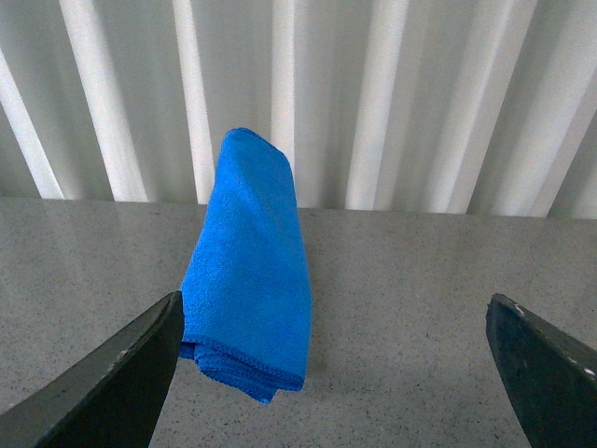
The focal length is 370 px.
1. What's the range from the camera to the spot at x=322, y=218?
around 0.679 metres
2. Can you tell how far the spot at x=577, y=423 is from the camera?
around 0.071 metres
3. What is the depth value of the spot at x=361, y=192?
around 0.698 metres
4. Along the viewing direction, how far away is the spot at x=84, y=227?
around 0.619 metres
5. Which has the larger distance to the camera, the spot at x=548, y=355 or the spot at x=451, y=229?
the spot at x=451, y=229
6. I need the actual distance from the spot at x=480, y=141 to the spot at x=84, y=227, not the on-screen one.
around 0.689 metres
